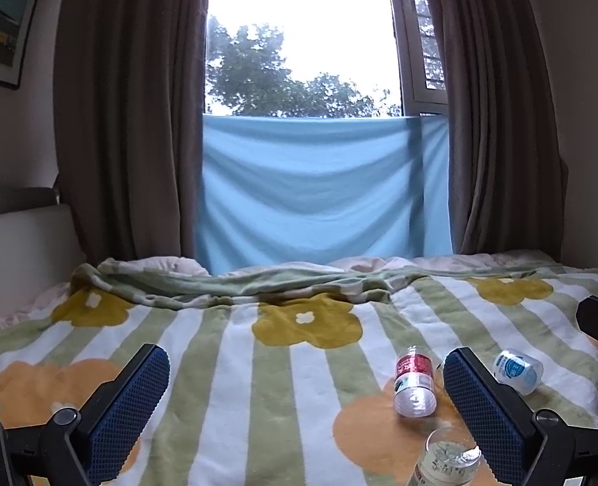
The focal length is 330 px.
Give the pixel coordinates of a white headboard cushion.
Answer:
(0, 258)

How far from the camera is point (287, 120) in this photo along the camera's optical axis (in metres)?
1.239

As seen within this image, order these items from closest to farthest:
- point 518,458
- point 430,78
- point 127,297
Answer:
point 518,458
point 127,297
point 430,78

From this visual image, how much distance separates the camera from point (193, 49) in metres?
1.050

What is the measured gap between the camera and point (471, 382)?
8.9cm

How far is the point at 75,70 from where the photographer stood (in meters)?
1.007

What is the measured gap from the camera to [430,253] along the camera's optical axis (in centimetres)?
135.4

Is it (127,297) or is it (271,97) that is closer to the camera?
(127,297)

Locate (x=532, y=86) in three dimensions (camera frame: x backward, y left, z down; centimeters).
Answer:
(-100.1, -97.0, -67.5)

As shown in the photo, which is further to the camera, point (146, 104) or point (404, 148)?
point (404, 148)

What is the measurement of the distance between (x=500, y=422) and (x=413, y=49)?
4.884 ft

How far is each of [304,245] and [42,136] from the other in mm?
1250

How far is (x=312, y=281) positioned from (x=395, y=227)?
58.4cm

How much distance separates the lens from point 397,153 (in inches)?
50.88

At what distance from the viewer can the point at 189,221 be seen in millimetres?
1150

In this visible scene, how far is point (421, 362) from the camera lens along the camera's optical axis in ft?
1.631

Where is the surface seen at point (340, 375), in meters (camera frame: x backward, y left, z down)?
(-0.579, -0.078, 0.248)

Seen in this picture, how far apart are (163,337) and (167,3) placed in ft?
4.072
